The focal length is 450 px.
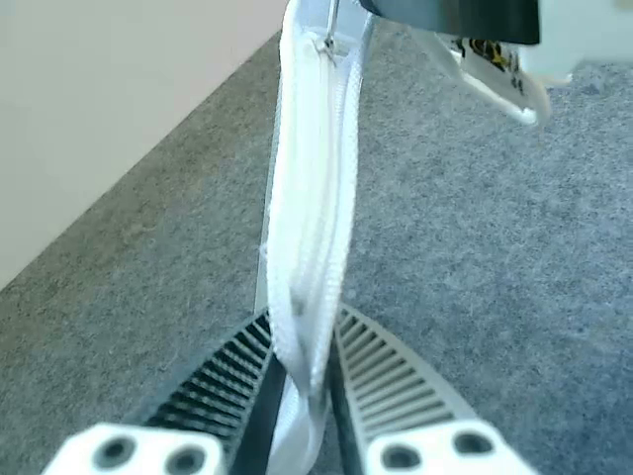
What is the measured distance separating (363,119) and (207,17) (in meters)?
0.228

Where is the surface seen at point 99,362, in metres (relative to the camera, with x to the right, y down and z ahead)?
(-0.170, 0.094, 0.348)

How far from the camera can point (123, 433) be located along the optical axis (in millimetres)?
79

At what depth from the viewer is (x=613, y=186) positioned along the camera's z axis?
0.294 m

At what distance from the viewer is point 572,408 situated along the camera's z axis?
229mm

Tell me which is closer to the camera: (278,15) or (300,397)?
(300,397)

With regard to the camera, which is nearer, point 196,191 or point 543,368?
point 543,368

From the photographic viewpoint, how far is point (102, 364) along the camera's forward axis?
1.134ft

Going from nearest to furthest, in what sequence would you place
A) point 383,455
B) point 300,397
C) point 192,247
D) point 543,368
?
point 383,455 → point 300,397 → point 543,368 → point 192,247

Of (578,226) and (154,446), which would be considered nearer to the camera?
(154,446)

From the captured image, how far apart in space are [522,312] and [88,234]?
0.401 metres

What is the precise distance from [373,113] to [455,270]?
0.190 m

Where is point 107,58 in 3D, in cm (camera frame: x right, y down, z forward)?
(-21.0, -18.2, 44.6)

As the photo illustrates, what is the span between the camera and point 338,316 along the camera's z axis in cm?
11.3

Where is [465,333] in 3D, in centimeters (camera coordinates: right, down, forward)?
(8.8, 5.5, 26.9)

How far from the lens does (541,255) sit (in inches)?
11.08

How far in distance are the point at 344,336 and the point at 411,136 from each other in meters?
0.306

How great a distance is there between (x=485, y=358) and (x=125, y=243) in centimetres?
33.1

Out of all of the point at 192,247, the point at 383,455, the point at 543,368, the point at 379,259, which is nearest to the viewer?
the point at 383,455

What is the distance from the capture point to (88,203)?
0.491 meters

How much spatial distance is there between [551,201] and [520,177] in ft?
0.097

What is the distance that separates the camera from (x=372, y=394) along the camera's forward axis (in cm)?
8.9

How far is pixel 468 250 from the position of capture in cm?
29.9
